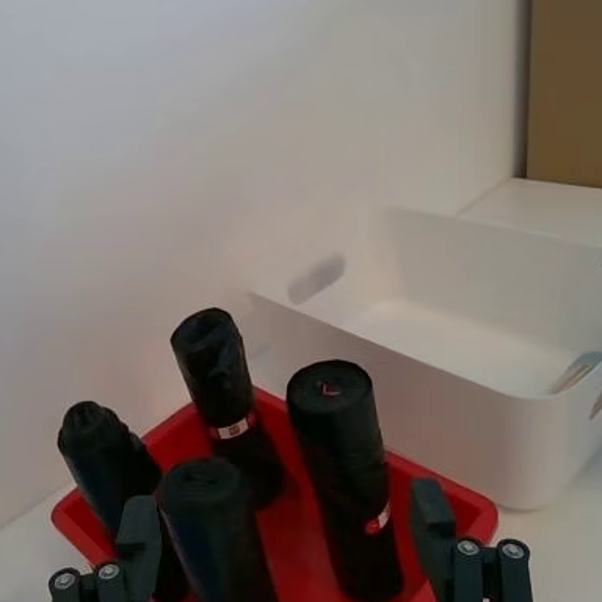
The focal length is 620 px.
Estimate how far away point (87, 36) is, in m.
0.455
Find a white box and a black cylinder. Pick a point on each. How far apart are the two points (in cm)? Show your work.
White box: pixel (466, 317), depth ≈ 60.9 cm
Black cylinder: pixel (330, 395), depth ≈ 32.6 cm
Difference in the image plane ≈ 17.1 cm
Depth difference = 60.9 - 32.6 = 28.3 cm
Straight-line distance = sqrt(difference in the image plane^2 + depth difference^2) = sqrt(17.1^2 + 28.3^2) = 33.1 cm
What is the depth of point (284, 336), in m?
0.533
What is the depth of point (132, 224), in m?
0.523
